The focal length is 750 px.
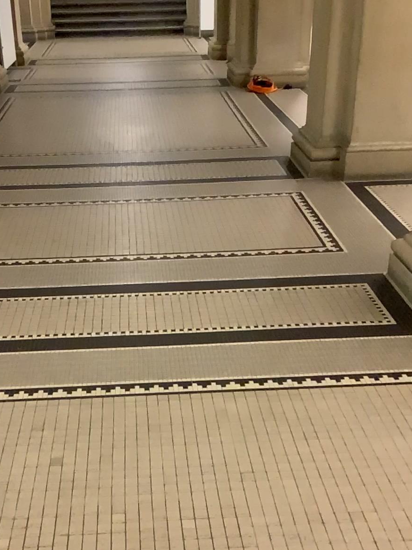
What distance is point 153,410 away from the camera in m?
2.94

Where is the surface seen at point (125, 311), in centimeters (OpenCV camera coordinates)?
(-41, 19, 376)

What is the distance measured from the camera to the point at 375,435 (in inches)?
110

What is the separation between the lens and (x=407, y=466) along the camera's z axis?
262 cm

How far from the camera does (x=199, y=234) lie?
4732 millimetres

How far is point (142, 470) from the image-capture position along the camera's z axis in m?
2.59

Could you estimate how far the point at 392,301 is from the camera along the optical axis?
3.88 meters

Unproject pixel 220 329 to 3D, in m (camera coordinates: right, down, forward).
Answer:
(0.07, 0.26, 3.58)

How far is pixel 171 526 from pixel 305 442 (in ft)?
2.17

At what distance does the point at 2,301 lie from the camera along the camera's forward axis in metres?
3.89

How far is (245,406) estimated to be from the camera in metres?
2.97

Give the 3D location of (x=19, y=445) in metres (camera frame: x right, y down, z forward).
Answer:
(-0.69, 0.63, 2.71)

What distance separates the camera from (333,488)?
2502 millimetres
